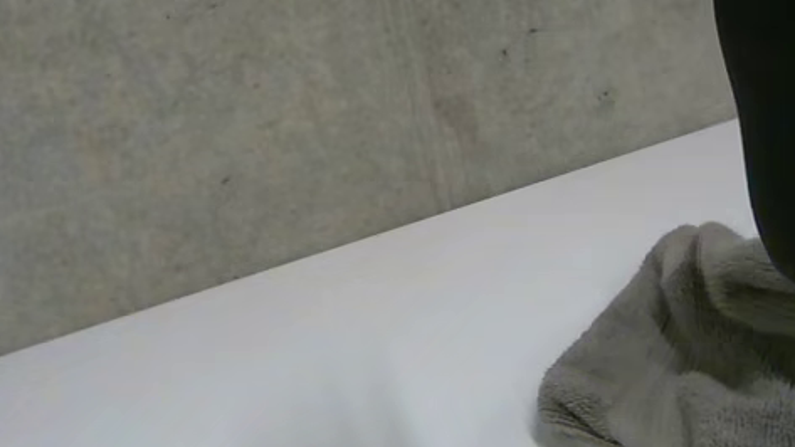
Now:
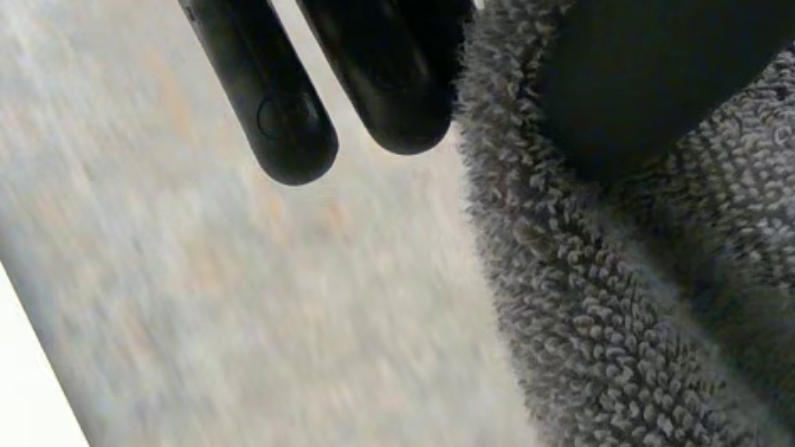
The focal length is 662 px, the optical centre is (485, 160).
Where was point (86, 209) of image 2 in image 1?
out of view
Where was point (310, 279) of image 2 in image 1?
out of view
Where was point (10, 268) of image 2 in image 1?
out of view
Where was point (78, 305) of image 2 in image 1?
out of view
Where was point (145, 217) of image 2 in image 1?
out of view
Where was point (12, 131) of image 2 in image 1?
out of view
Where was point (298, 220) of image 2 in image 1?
out of view
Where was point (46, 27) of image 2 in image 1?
out of view
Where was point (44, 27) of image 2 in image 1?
out of view
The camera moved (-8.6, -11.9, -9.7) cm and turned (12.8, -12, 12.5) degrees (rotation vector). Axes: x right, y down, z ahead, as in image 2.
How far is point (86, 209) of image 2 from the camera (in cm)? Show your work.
Same point in image 1: out of view, so can't triangulate
Estimated depth ≈ 69.4 cm
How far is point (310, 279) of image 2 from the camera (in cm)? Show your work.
Same point in image 1: out of view, so can't triangulate
Estimated depth ≈ 72.7 cm
